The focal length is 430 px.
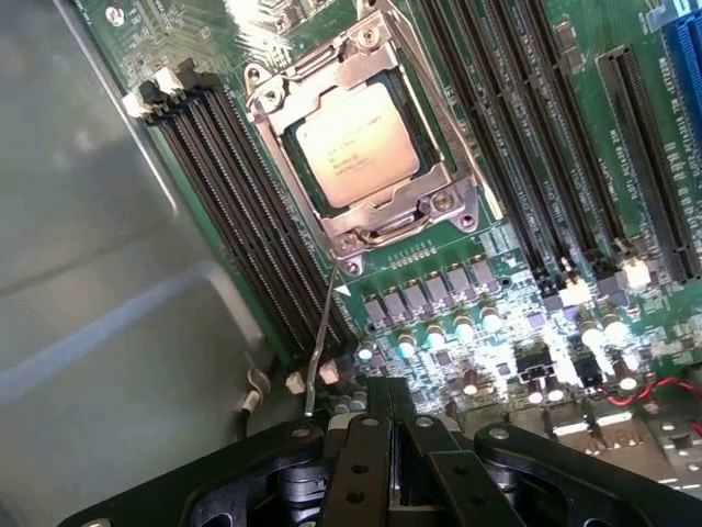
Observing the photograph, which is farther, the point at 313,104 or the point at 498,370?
the point at 498,370

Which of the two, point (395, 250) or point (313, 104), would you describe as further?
point (395, 250)

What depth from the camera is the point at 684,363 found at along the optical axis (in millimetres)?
180

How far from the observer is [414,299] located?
7.62 inches

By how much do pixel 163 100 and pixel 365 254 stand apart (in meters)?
0.109

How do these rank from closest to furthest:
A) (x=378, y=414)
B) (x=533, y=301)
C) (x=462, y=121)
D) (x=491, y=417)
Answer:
(x=378, y=414)
(x=462, y=121)
(x=533, y=301)
(x=491, y=417)

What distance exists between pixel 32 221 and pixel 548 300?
0.188 metres

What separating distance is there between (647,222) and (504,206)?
5.4cm

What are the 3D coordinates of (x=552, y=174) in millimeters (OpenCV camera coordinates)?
(77, -36, 165)

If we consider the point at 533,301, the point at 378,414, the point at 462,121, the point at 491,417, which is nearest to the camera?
the point at 378,414

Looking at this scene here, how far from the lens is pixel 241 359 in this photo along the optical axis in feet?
0.712

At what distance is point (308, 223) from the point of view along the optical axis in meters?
0.199

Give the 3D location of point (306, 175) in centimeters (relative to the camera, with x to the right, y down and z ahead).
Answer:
(-1.9, -4.1, 19.1)

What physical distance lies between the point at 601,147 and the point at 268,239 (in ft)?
0.472

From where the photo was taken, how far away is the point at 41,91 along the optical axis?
16.5 centimetres

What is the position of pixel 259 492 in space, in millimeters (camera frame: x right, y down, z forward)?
(-19, 48, 92)

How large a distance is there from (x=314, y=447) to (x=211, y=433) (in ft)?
0.336

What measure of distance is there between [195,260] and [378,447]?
145mm

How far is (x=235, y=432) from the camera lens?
19.5 cm

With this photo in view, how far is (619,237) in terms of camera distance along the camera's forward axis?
0.542ft

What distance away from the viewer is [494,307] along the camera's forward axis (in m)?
0.192

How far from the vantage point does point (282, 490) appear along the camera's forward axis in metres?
0.097
